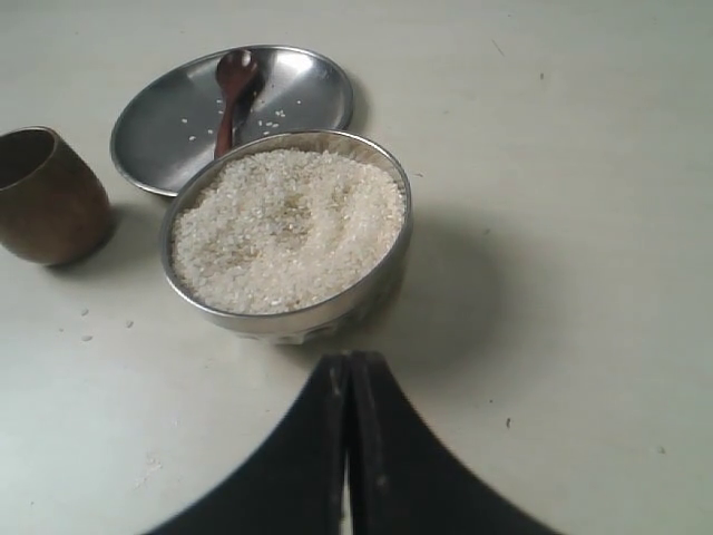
Looking through the camera, the point at (341, 85) is about 46 cm away.
The camera's distance to the point at (136, 244) is greater than its distance to the point at (488, 388) by 11 cm.
Judging by eye, the point at (651, 258) is 31 cm from the camera.
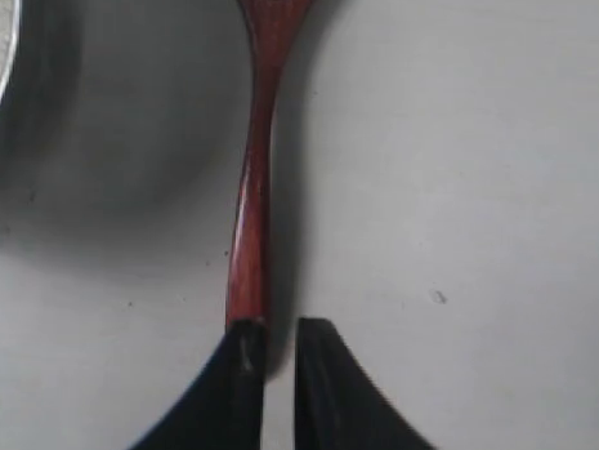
Looking through the camera, the point at (357, 387) is about 9 cm away.
Judging by eye, the point at (421, 289) is 22 cm from the camera.
